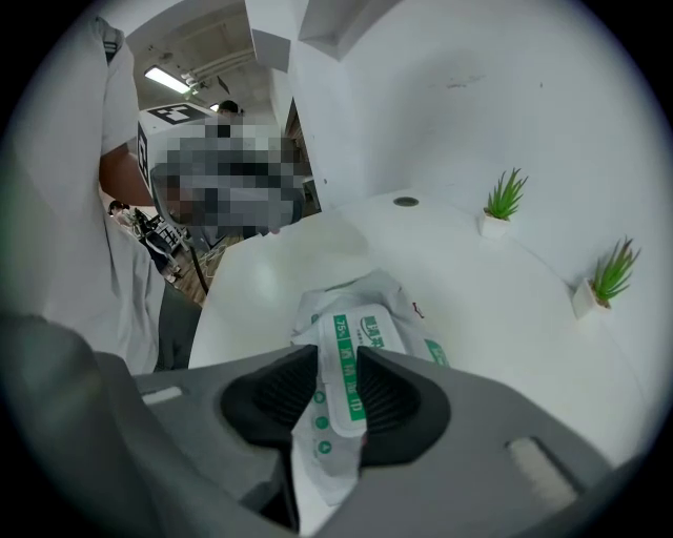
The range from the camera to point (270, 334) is 19.2 centimetres.
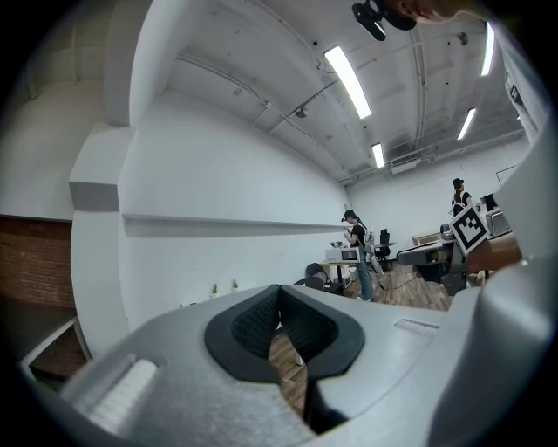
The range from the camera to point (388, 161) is 329.6 centimetres.
